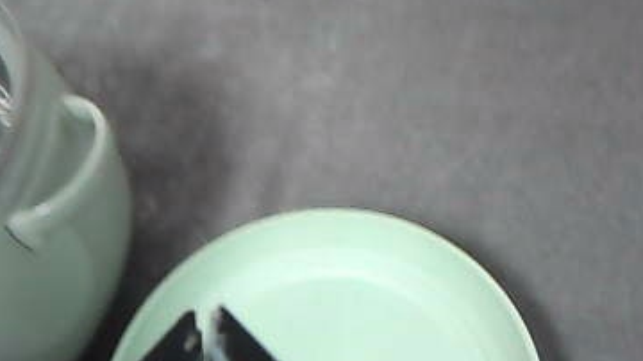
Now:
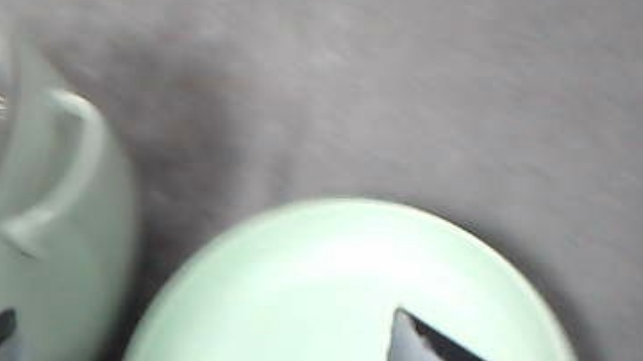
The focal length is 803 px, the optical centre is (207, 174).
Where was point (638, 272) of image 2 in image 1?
[608, 286]
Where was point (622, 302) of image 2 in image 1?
[593, 313]
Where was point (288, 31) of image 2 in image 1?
[284, 54]
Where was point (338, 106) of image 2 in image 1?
[329, 124]
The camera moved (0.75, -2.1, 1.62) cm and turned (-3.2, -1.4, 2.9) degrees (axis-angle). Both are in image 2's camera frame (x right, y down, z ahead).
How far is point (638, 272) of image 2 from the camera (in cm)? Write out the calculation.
Same point in image 1: (608, 286)
Lens distortion: small
Without the rotation = (608, 286) rotated by (3.2, 1.4, -2.9) degrees = (635, 221)
Disparity in y = 221 − 272 = -51 px
Pixels from centre = 221 − 174 = 47 px
Depth = (focal length × move down − pixels from centre × move ahead) ÷ disparity = (803 × (-2.1) − 47 × 1.62) ÷ (-51) = (-1686.3 − 76.14) ÷ (-51) = -1762.44 ÷ (-51) = 34.6 cm
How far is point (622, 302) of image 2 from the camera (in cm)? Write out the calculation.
Same point in image 1: (593, 313)
Lens distortion: small
Without the rotation = (593, 313) rotated by (3.2, 1.4, -2.9) degrees = (620, 248)
Disparity in y = 248 − 302 = -54 px
Pixels from centre = 248 − 174 = 74 px
Depth = (focal length × move down − pixels from centre × move ahead) ÷ disparity = (803 × (-2.1) − 74 × 1.62) ÷ (-54) = (-1686.3 − 119.88) ÷ (-54) = -1806.18 ÷ (-54) = 33.4 cm
